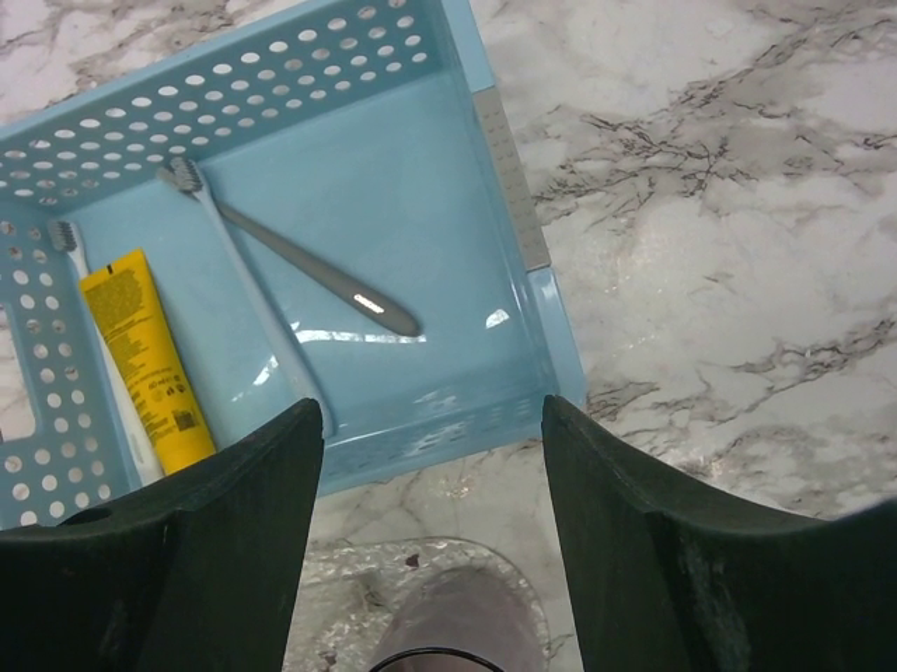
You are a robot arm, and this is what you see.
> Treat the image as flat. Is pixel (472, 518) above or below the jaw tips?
below
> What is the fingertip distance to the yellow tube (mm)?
242
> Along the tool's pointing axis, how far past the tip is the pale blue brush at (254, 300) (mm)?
146
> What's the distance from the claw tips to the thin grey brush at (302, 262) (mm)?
196
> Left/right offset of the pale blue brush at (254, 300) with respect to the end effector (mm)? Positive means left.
+111
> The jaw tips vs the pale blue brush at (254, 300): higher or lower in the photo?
lower
